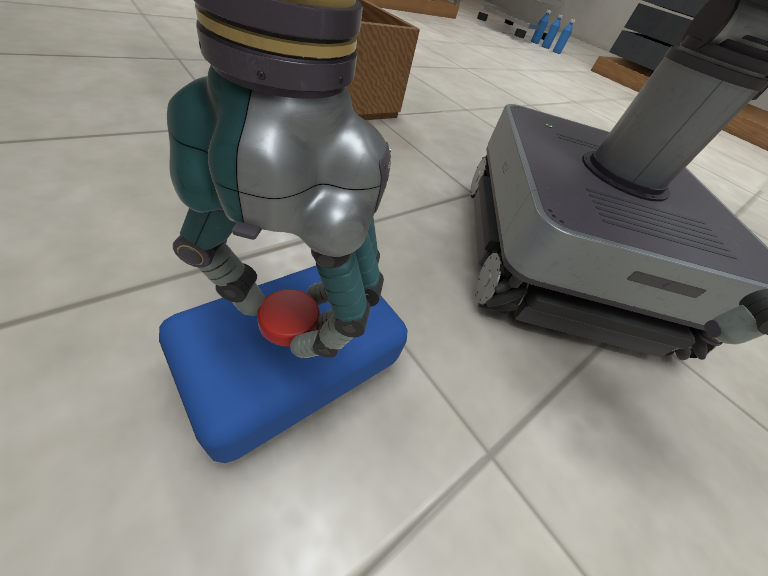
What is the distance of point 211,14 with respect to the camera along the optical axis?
0.484ft

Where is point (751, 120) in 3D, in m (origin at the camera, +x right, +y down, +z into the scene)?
(3.011, -1.372, 2.622)

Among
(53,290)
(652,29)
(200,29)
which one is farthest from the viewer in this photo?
(652,29)

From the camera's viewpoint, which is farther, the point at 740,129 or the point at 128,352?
the point at 740,129

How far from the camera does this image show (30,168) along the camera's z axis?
0.75 meters

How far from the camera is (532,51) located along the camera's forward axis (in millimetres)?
3360

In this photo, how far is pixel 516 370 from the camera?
2.199 feet

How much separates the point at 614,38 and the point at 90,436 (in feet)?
22.66

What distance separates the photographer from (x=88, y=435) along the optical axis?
44.6 cm

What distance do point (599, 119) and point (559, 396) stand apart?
7.469 ft

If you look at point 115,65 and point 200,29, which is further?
point 115,65

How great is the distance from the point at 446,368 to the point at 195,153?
0.56 metres

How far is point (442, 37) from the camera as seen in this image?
2.83 metres

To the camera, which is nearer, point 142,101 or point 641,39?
point 142,101

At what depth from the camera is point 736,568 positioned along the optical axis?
20.10 inches

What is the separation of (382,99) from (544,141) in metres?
0.76

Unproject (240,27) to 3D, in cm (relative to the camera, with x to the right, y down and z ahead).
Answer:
(-6.5, -11.8, 14.5)

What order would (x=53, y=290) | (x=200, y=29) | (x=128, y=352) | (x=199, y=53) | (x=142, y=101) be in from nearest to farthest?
1. (x=200, y=29)
2. (x=128, y=352)
3. (x=53, y=290)
4. (x=142, y=101)
5. (x=199, y=53)

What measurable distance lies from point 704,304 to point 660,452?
29.4 cm

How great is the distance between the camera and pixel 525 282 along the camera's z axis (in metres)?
0.69

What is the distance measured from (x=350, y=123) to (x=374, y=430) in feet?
1.56

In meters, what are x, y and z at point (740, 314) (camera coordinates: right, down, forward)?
(0.343, 0.026, 0.308)

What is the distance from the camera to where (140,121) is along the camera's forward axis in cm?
97.8
